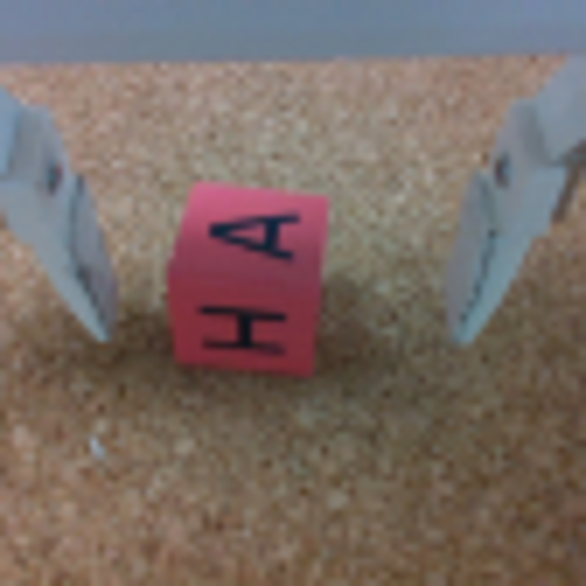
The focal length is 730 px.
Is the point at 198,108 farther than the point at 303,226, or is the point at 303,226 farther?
the point at 198,108

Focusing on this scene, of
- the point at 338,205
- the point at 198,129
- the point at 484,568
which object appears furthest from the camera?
the point at 198,129

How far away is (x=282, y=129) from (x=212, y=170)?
0.033 metres

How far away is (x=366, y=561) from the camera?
159mm

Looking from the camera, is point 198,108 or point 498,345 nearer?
point 498,345

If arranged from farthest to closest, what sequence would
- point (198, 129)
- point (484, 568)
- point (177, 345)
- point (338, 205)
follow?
point (198, 129), point (338, 205), point (177, 345), point (484, 568)

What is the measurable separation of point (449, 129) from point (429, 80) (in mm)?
31

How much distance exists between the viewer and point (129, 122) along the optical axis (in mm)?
256

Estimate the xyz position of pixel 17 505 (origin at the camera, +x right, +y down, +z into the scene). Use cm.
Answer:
(-6.2, 4.7, 16.4)

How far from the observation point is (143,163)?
0.795 feet

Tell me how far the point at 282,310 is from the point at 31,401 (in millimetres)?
67

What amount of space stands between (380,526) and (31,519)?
0.251 feet

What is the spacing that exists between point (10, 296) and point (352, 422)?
3.93 inches

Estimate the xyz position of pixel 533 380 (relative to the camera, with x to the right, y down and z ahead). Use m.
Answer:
(0.061, 0.023, 0.194)

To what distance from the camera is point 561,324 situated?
207 millimetres

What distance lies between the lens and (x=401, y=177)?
245 mm

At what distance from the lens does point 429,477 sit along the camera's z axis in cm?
17.3

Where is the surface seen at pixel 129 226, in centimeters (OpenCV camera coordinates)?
(-5.2, -2.1, 22.3)

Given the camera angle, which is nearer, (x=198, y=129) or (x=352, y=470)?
(x=352, y=470)

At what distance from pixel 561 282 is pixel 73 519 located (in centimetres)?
14.8

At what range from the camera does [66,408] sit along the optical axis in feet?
0.593

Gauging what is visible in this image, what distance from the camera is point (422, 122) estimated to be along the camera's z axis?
0.266m

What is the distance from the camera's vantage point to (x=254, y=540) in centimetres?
16.1
